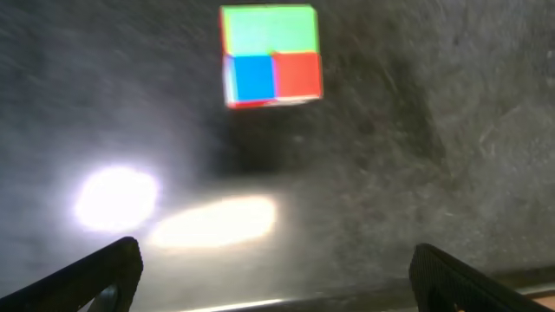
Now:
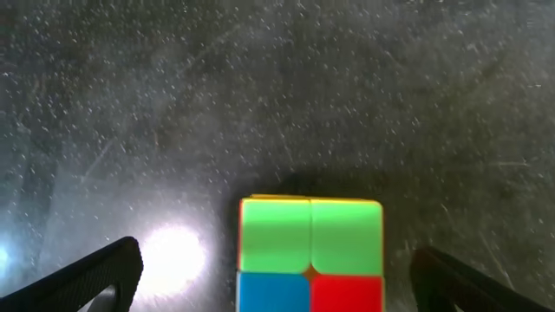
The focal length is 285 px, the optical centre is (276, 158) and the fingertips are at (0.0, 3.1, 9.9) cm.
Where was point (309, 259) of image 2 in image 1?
[271, 44]
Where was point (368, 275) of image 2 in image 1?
[309, 51]
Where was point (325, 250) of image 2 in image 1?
[281, 38]
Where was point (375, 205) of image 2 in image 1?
[309, 7]
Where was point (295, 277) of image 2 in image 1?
[264, 57]
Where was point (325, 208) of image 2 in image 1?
[277, 10]
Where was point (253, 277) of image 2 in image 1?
[239, 60]
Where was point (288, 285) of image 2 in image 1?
[261, 63]
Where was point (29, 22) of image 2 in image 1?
out of view
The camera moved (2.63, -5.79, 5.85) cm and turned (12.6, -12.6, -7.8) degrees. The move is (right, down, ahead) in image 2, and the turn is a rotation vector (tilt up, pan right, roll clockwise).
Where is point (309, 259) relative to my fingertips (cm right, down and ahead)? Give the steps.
Same point in image 1: (271, 44)
Lens distortion: small
Corrected for the turn = (271, 44) rotated by (-12.6, 12.6, 7.8) degrees = (344, 115)
Shift in y = 115 − 259 = -144 px
Pixels from centre = 115 − 158 = -43 px
Depth = (focal length × move down − pixels from centre × move ahead) / shift = (285 × (-5.79) − (-43) × 5.85) / (-144) = (-1650.15 − (-251.55)) / (-144) = -1398.6 / (-144) = 9.7 cm
Right of the camera = (x − centre x) × depth / focal length = (309 − 276) × 9.7 / 285 = 1.1 cm
Down from the camera = (y − centre y) × depth / focal length = (259 − 158) × 9.7 / 285 = 3.4 cm
Offset = (right, down, depth) − fingertips = (1.1, 3.4, 9.7) − (0.0, 3.1, 9.9) = (1.1, 0.3, -0.2) cm
Would closing now pinch that exact spot? yes
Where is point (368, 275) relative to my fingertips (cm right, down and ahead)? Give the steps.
Same point in image 1: (309, 51)
Lens distortion: small
Corrected for the turn = (309, 51) rotated by (-12.6, 12.6, 7.8) degrees = (382, 124)
Shift in y = 124 − 275 = -151 px
Pixels from centre = 124 − 158 = -34 px
Depth = (focal length × move down − pixels from centre × move ahead) / shift = (285 × (-5.79) − (-34) × 5.85) / (-151) = (-1650.15 − (-198.9)) / (-151) = -1451.25 / (-151) = 9.6 cm
Right of the camera = (x − centre x) × depth / focal length = (368 − 276) × 9.6 / 285 = 3.1 cm
Down from the camera = (y − centre y) × depth / focal length = (275 − 158) × 9.6 / 285 = 3.9 cm
Offset = (right, down, depth) − fingertips = (3.1, 3.9, 9.6) − (0.0, 3.1, 9.9) = (3.1, 0.8, -0.3) cm
Would closing now pinch that exact spot? maybe
